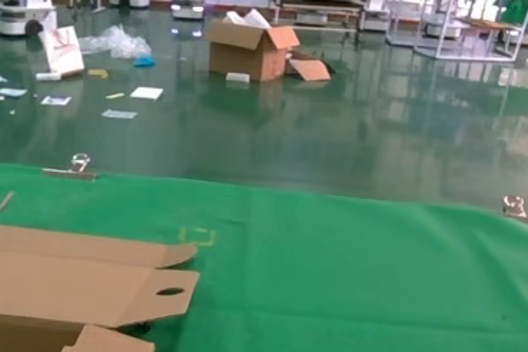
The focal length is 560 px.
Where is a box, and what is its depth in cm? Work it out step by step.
Pixel: (248, 50)
Opposite edges: (211, 49), (286, 55)
Apparent size = √((286 - 211)² + (55 - 49)²) = 75 px
Actual size ≈ 55.9 cm
Depth = focal length · actual size / apparent size = 560 · 55.9 / 75 = 417.4 cm
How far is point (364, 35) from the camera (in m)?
5.452
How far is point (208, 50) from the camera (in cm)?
472.6
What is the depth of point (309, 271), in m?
0.574
